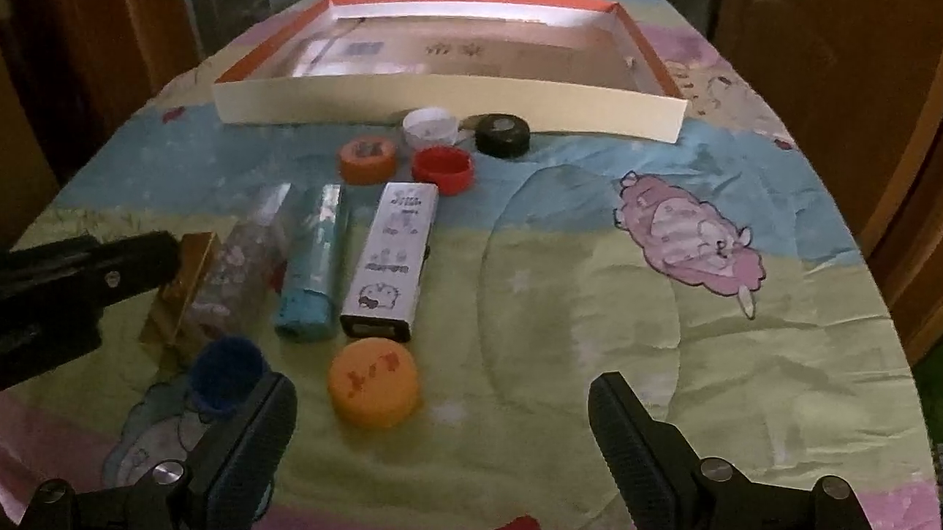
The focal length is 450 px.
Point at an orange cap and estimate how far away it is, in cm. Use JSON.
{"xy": [374, 384], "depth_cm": 13.5}
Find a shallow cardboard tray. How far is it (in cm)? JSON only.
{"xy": [449, 93], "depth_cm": 24.5}
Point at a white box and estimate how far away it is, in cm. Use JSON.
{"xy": [390, 262], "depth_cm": 17.2}
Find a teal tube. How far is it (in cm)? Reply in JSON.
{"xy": [312, 273], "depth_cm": 17.0}
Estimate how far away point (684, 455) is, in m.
0.073
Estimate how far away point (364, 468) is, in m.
0.127
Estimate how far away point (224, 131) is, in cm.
27.4
